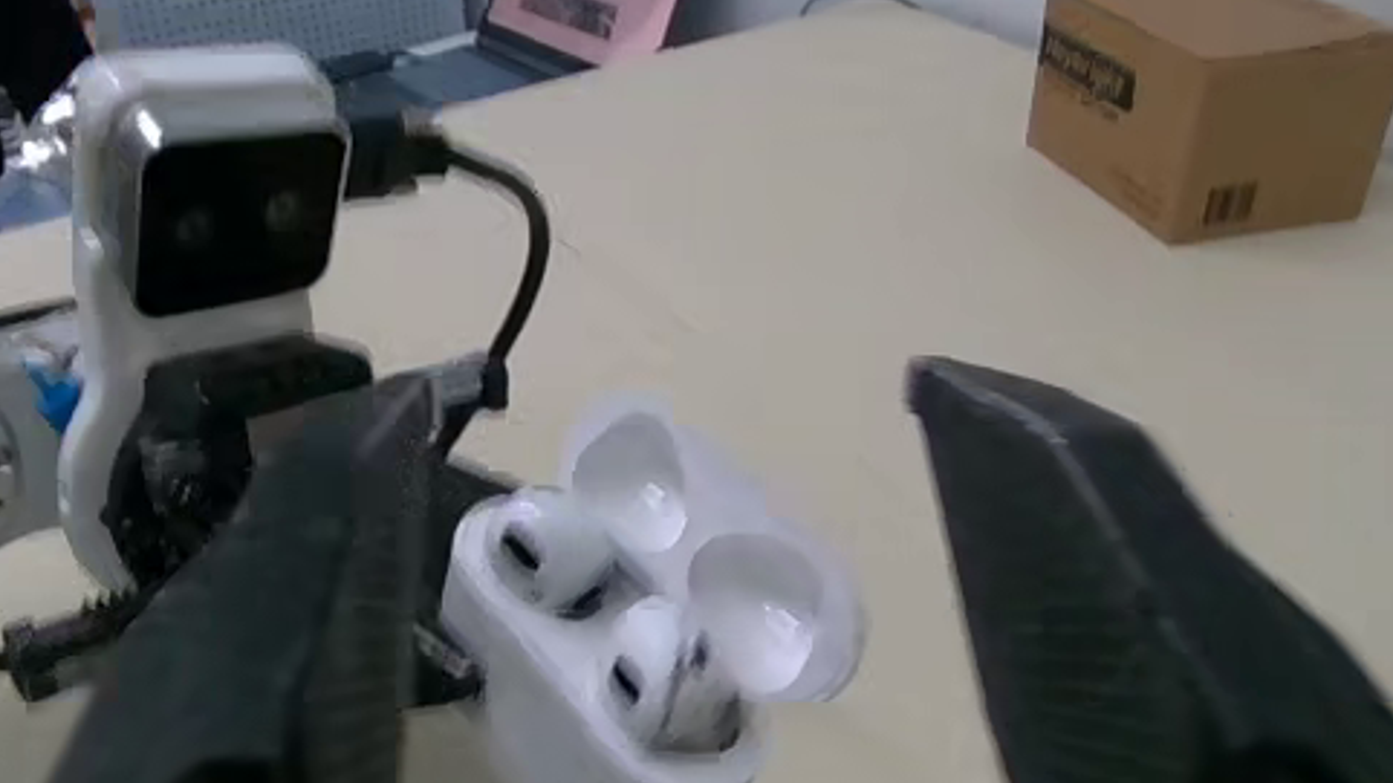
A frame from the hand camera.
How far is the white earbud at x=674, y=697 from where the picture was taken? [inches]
Somewhere near 5.0 in.
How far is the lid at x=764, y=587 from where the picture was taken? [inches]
Somewhere near 5.5 in.
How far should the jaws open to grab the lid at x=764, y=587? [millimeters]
My estimate is 18 mm.
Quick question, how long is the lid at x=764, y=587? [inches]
It measures roughly 1.9 in.
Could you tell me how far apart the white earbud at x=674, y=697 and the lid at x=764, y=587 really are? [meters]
Around 0.020 m, point to point.
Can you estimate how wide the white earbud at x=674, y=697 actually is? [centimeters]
It's about 1.3 cm across.
